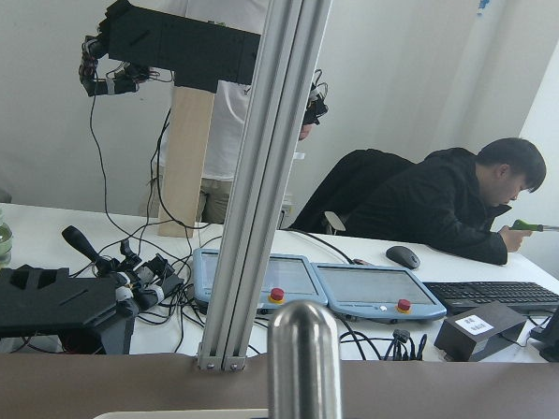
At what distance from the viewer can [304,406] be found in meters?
0.111

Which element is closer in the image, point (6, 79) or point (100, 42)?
point (100, 42)

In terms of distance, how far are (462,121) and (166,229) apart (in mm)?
1799

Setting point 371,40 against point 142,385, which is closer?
point 142,385

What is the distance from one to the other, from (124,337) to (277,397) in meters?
0.620

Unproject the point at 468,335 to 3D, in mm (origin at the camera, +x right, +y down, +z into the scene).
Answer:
(393, 262, 908)

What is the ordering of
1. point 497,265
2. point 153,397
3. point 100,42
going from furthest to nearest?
point 497,265 → point 100,42 → point 153,397

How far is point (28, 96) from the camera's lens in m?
2.158

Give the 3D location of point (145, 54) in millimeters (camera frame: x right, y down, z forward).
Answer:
(-303, -351, 984)

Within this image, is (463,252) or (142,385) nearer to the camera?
(142,385)

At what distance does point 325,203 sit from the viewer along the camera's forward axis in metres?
2.029

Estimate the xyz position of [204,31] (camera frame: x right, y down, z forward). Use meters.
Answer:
(-0.169, -0.402, 0.982)

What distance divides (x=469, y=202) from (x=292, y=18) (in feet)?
4.225

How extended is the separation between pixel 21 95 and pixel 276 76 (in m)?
2.152

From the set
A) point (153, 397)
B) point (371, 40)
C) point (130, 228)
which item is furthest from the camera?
point (371, 40)

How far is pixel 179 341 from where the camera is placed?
80.5 centimetres

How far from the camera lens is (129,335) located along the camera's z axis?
0.717 m

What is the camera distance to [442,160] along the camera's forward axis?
5.256ft

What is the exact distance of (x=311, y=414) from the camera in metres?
0.110

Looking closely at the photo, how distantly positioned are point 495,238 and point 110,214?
1229mm

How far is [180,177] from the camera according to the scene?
1119mm

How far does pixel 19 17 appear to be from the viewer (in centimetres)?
201.7

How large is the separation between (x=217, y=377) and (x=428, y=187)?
3.793 ft
